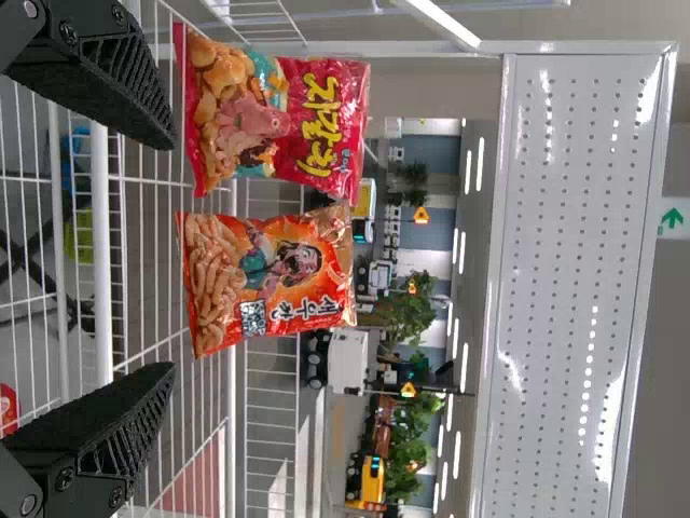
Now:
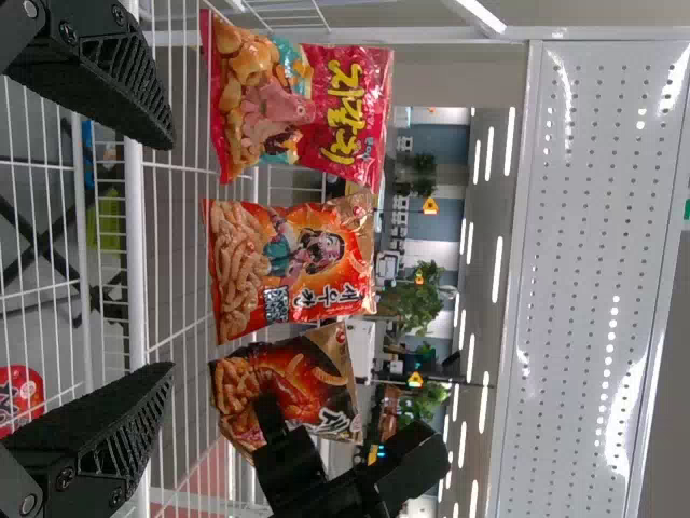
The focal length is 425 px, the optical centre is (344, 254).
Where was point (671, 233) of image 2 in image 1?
[646, 244]
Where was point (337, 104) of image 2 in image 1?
[313, 116]
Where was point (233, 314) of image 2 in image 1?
[209, 328]
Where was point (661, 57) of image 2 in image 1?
[631, 71]
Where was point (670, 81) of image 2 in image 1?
[640, 94]
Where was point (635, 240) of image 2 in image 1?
[611, 250]
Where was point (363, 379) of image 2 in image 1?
[356, 389]
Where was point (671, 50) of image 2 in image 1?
[641, 64]
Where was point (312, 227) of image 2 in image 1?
[289, 239]
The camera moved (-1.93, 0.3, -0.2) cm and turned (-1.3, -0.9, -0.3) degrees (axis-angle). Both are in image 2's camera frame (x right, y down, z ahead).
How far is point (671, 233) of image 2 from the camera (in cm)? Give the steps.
In image 1: (646, 244)
Lens distortion: small
Without the rotation = (646, 244) rotated by (1.3, 0.9, 0.3) degrees = (656, 236)
Disparity in x = 656 - 671 = -15 px
Pixels from centre = 656 - 344 = 312 px
Depth = (focal length * move right - pixels from centre * move ahead) / disparity = (425 * (-1.93) - 312 * (-0.2)) / (-15) = (-820.25 - (-62.4)) / (-15) = -757.85 / (-15) = 50.5 cm
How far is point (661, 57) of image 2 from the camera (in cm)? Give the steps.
In image 1: (631, 71)
Lens distortion: small
Without the rotation = (631, 71) rotated by (1.3, 0.9, 0.3) degrees = (645, 59)
Disparity in x = 645 - 661 = -16 px
Pixels from centre = 645 - 344 = 301 px
Depth = (focal length * move right - pixels from centre * move ahead) / disparity = (425 * (-1.93) - 301 * (-0.2)) / (-16) = (-820.25 - (-60.2)) / (-16) = -760.05 / (-16) = 47.5 cm
